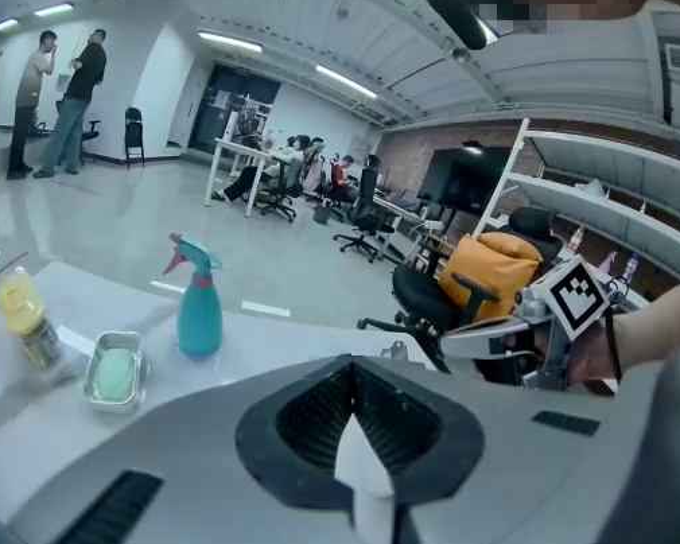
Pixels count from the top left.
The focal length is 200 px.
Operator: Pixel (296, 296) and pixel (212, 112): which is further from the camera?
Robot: pixel (212, 112)
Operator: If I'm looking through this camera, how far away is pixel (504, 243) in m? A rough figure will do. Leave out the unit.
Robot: 0.8
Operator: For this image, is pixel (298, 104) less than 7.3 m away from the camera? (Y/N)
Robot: Y
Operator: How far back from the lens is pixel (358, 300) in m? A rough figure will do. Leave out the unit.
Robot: 1.6
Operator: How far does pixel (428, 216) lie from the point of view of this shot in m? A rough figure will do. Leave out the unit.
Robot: 2.6
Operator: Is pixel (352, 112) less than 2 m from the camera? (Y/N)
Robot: N
